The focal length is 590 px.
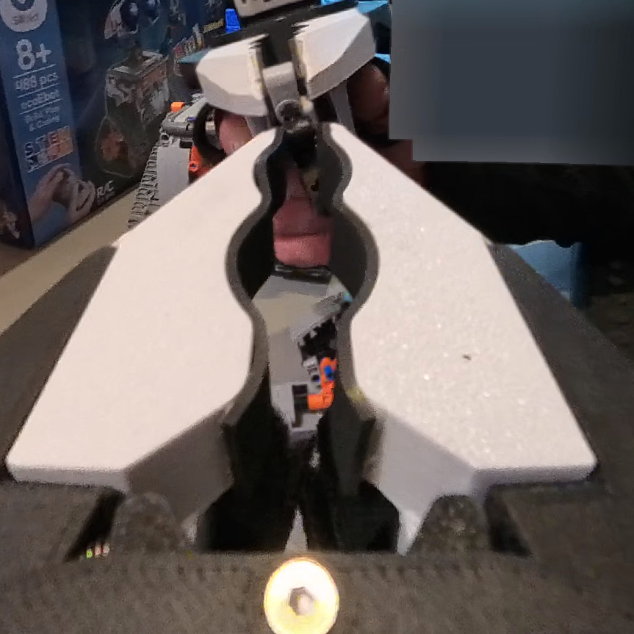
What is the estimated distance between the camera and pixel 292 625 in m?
0.059

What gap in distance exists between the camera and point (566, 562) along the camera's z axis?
0.062 metres

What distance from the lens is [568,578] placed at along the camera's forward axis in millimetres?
58

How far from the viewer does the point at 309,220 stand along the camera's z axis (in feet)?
0.848

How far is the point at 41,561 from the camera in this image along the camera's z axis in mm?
61

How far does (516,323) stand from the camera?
83 mm

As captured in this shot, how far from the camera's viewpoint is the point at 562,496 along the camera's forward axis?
2.64 inches

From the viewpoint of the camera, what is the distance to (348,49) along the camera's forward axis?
0.548 feet
